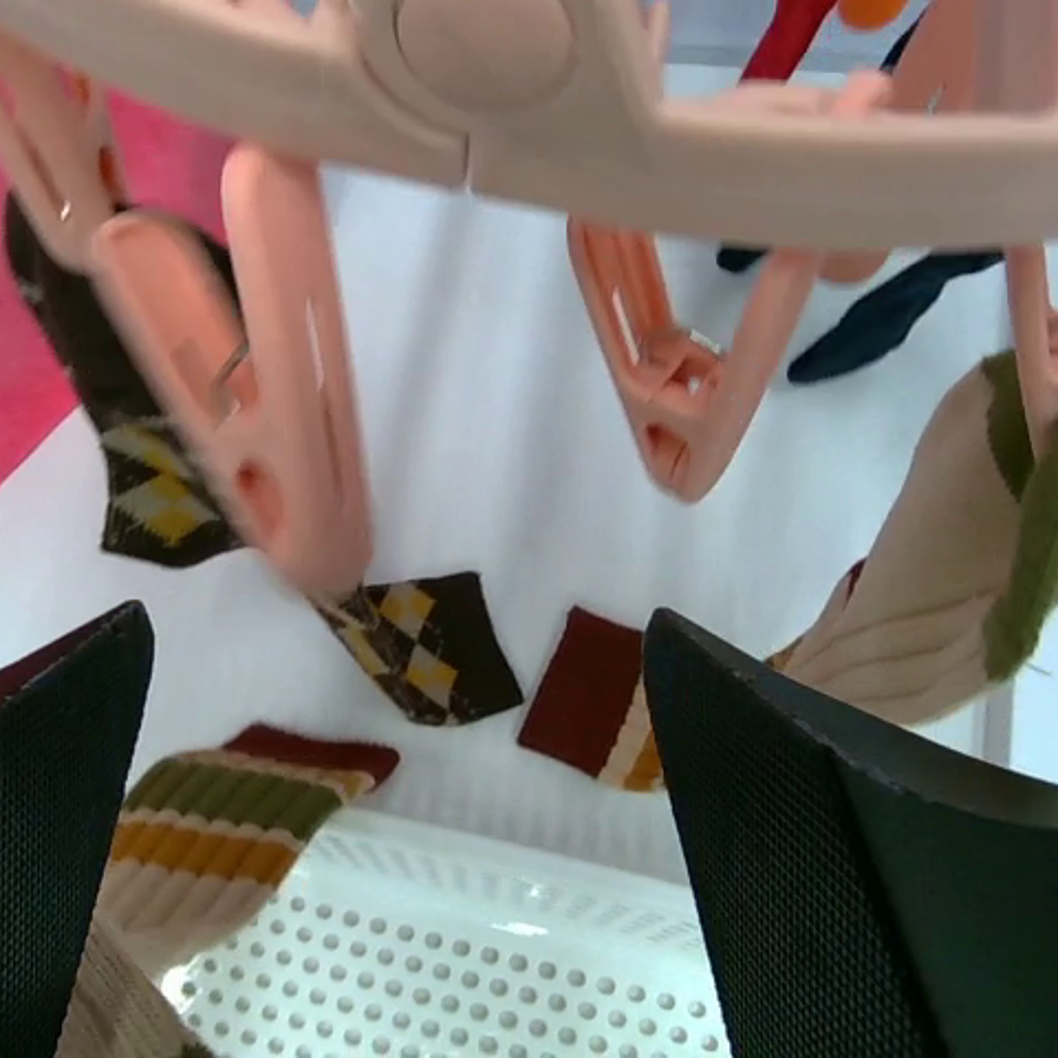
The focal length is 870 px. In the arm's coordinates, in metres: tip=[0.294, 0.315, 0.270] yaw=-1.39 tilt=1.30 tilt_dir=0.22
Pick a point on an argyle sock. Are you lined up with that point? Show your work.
Argyle sock: at (419, 638)
Going straight down, the gripper lands at: (478, 808)
Gap right in the image ≈ -0.025 m
Gap up in the image ≈ 0.076 m
Image right, in the arm's axes = (cos(yaw), sin(yaw)) = (cos(-1.39), sin(-1.39)) = (0.180, -0.984)
Image up, in the arm's axes = (-sin(yaw), cos(yaw)) = (0.984, 0.180)
Move = gap right × image right + gap up × image up = -0.025 × (0.180, -0.984) + 0.076 × (0.984, 0.180) = (0.070, 0.038) m
Goal = tip + move = (0.294, 0.315) + (0.070, 0.038) = (0.364, 0.353) m
Length of the move = √(0.070² + 0.038²) = 0.080 m
Lined up (within 0.02 m)? 0.080 ≥ 0.02, so no
